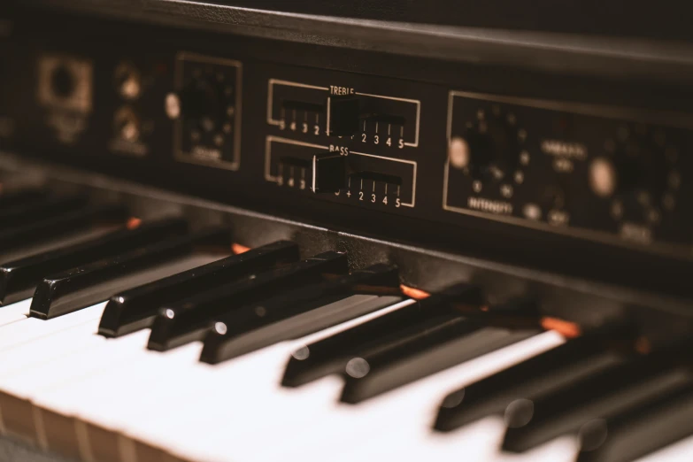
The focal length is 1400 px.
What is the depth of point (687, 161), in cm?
48.5
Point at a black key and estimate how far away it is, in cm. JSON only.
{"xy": [370, 334], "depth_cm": 52.7}
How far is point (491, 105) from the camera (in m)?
0.537
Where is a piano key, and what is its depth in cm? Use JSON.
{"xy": [115, 274], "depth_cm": 60.4}
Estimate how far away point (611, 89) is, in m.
0.502
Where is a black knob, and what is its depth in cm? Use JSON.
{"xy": [492, 148], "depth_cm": 53.6}
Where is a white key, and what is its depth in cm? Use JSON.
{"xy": [127, 383], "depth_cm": 50.8}
